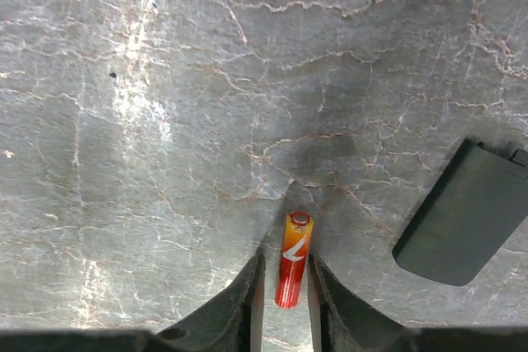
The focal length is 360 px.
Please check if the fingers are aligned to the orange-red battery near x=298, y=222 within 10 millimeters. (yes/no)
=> No.
